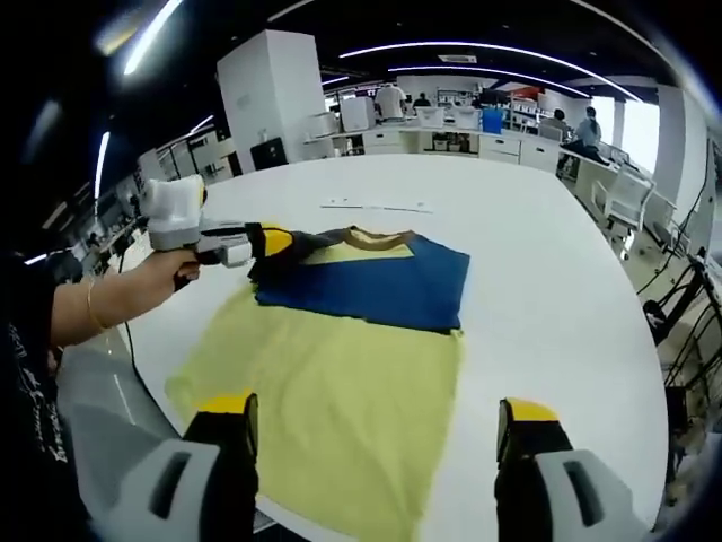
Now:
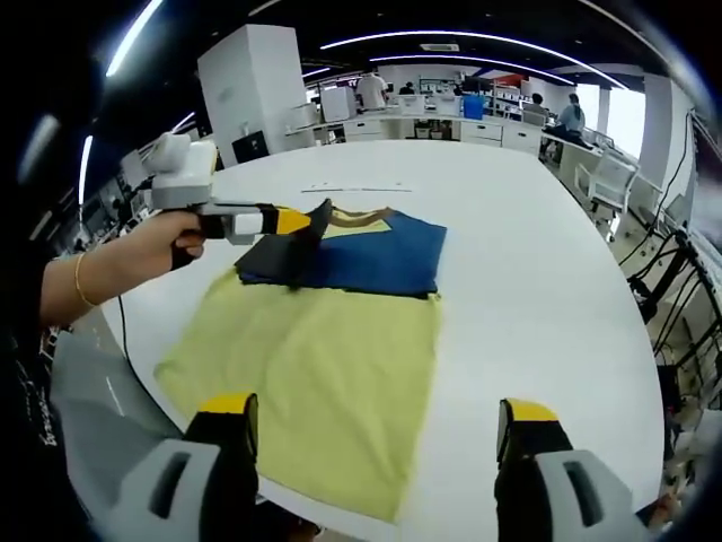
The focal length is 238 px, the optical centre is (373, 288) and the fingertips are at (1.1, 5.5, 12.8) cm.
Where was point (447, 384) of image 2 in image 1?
[465, 423]
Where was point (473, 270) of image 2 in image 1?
[495, 303]
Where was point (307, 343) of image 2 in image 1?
[323, 373]
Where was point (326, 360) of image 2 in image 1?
[343, 393]
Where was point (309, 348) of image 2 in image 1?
[325, 378]
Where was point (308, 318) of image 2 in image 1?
[324, 347]
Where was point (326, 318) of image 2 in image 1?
[343, 349]
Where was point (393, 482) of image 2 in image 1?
[408, 518]
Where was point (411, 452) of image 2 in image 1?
[427, 489]
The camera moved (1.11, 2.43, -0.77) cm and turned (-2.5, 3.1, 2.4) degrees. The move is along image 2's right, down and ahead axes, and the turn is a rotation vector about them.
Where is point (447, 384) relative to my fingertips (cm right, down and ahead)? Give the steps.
Match in image 1: (465, 423)
Lens distortion: too large to triangulate
Estimated depth ≈ 19.9 cm
Right of the camera ≈ 6.8 cm
Down from the camera ≈ 8.8 cm
Offset = (right, down, depth) − fingertips = (6.8, 8.8, 19.9) − (1.1, 5.5, 12.8) = (5.7, 3.3, 7.1) cm
Would the fingertips close on that exact spot? no
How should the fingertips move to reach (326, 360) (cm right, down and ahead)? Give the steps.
Match in image 1: (343, 393)
Lens distortion: too large to triangulate
Estimated depth ≈ 23.1 cm
Right of the camera ≈ -4.8 cm
Down from the camera ≈ 7.3 cm
Offset = (right, down, depth) − fingertips = (-4.8, 7.3, 23.1) − (1.1, 5.5, 12.8) = (-5.9, 1.8, 10.3) cm
Would the fingertips close on that exact spot? no
